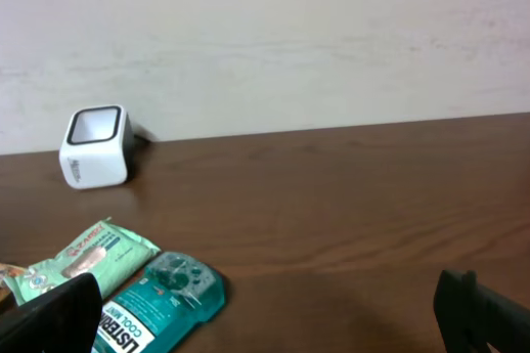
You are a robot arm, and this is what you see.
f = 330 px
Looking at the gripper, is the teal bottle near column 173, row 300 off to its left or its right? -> Left
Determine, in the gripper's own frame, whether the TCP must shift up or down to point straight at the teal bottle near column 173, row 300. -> Down
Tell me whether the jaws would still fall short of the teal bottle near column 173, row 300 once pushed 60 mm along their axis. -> Yes
